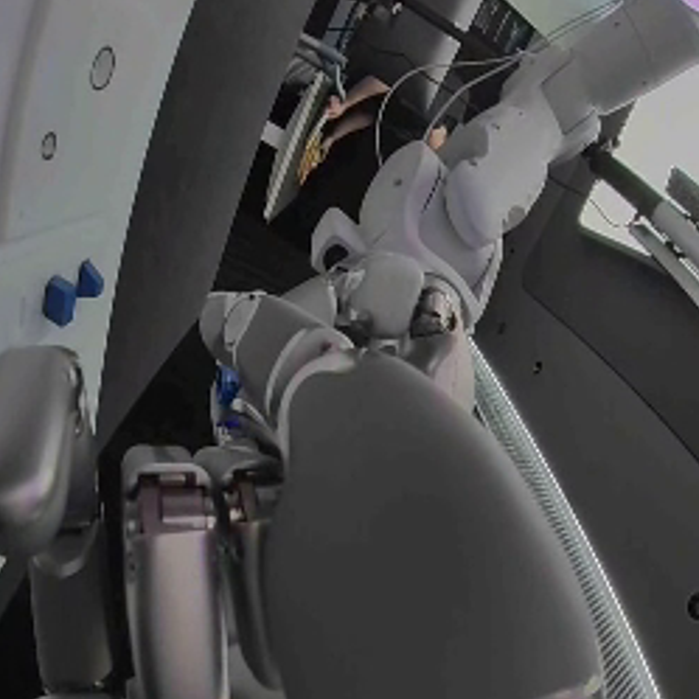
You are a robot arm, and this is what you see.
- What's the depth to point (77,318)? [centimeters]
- approximately 24.8 cm
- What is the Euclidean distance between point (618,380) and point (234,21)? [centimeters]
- approximately 193.9 cm
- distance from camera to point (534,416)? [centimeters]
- approximately 210.4 cm
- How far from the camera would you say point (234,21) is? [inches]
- approximately 13.5 in
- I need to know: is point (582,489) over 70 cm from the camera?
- yes
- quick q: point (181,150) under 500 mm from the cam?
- yes
